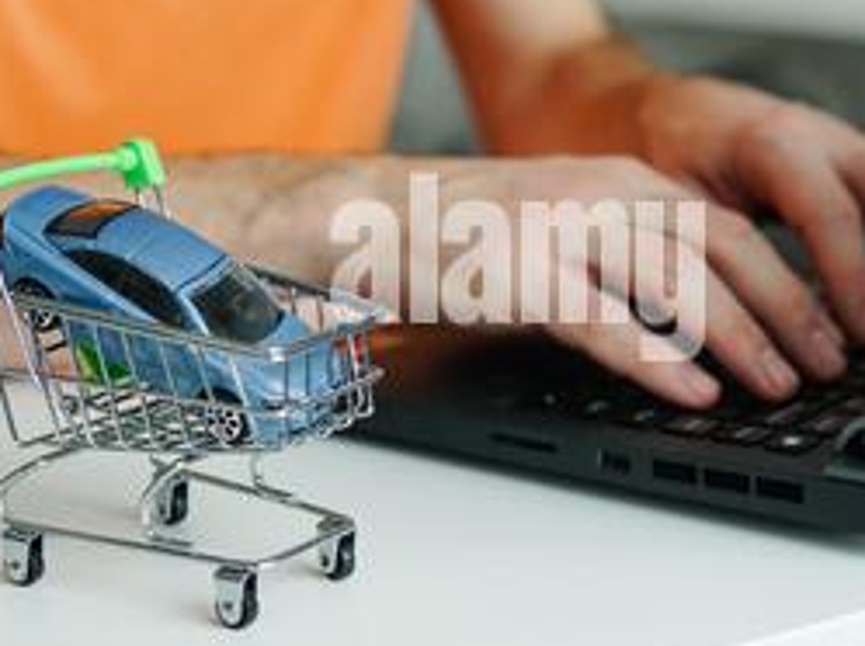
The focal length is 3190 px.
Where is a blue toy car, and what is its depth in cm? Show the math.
Location: (165, 300)
Edge pixels: (5, 213), (328, 415)
Apparent size = √((328 - 5)² + (415 - 213)²) = 381 px
Actual size ≈ 9.7 cm
Depth = focal length × actual size / apparent size = 3190 × 9.7 / 381 = 81.2 cm
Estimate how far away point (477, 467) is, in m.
0.947
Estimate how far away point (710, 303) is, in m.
0.979
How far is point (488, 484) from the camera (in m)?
0.932
